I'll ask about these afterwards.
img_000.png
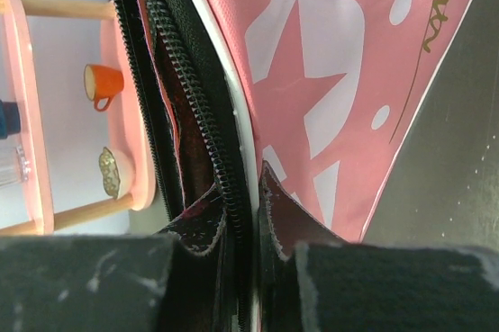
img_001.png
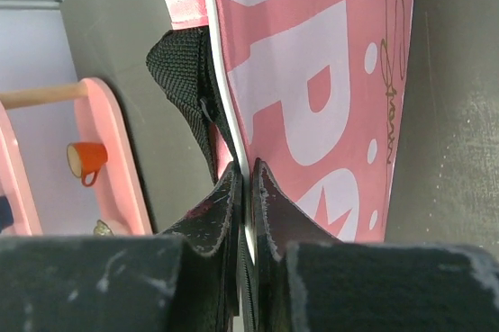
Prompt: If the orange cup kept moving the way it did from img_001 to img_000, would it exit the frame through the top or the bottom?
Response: The top

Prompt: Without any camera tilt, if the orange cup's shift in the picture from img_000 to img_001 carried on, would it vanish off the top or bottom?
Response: Bottom

